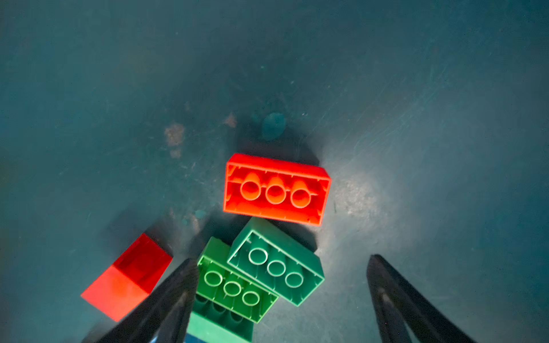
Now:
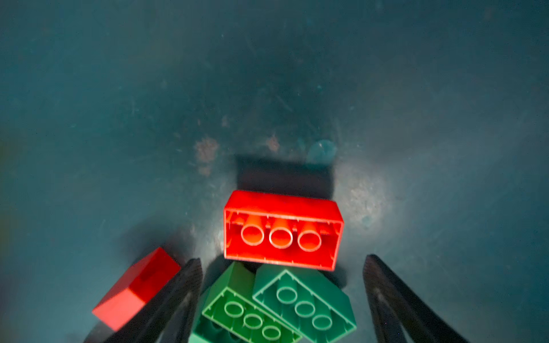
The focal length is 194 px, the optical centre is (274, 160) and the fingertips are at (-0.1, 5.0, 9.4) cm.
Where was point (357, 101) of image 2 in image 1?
[296, 76]
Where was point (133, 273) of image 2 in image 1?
[120, 259]
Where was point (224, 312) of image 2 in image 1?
[205, 283]
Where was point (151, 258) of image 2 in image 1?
[136, 243]
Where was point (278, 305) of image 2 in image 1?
[252, 267]
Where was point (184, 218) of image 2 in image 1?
[162, 201]
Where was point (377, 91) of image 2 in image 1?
[310, 66]
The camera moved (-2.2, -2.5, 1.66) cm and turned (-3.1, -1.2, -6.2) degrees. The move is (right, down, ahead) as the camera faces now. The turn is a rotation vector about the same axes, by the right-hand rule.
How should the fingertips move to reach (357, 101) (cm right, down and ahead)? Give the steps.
Same point in image 1: (296, 76)
Lens distortion: small
Corrected for the turn = (296, 76) rotated by (3.1, 1.2, 6.2) degrees = (311, 66)
Disparity in x = 311 - 357 = -46 px
Pixels from centre = 311 - 274 = 37 px
Depth = (focal length × move right - pixels from centre × move ahead) / disparity = (194 × (-2.2) - 37 × 1.66) / (-46) = (-426.8 - 61.42) / (-46) = -488.22 / (-46) = 10.6 cm
Right of the camera ≈ 4.5 cm
Down from the camera ≈ -3.0 cm
Offset = (right, down, depth) - fingertips = (4.5, -3.0, 10.6) - (-0.1, 5.0, 9.4) = (4.6, -8.0, 1.2) cm
Between the fingers? no
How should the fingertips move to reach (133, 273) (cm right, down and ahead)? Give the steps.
Same point in image 1: (120, 259)
Lens distortion: small
Corrected for the turn = (120, 259) rotated by (3.1, 1.2, 6.2) degrees = (121, 229)
Disparity in y = 229 - 273 = -44 px
Pixels from centre = 229 - 160 = 69 px
Depth = (focal length × move down - pixels from centre × move ahead) / disparity = (194 × (-2.5) - 69 × 1.66) / (-44) = (-485 - 114.54) / (-44) = -599.54 / (-44) = 13.6 cm
Right of the camera ≈ -10.0 cm
Down from the camera ≈ 7.5 cm
Offset = (right, down, depth) - fingertips = (-10.0, 7.5, 13.6) - (-0.1, 5.0, 9.4) = (-9.9, 2.5, 4.2) cm
Between the fingers? no
